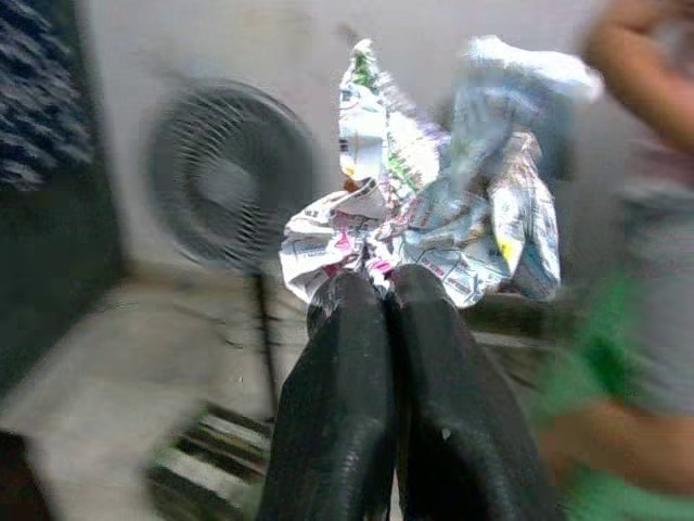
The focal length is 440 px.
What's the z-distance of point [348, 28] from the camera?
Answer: 43.9 inches
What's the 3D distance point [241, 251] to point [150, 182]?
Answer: 5.9 inches
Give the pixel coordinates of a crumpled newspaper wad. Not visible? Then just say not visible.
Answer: [434, 207]
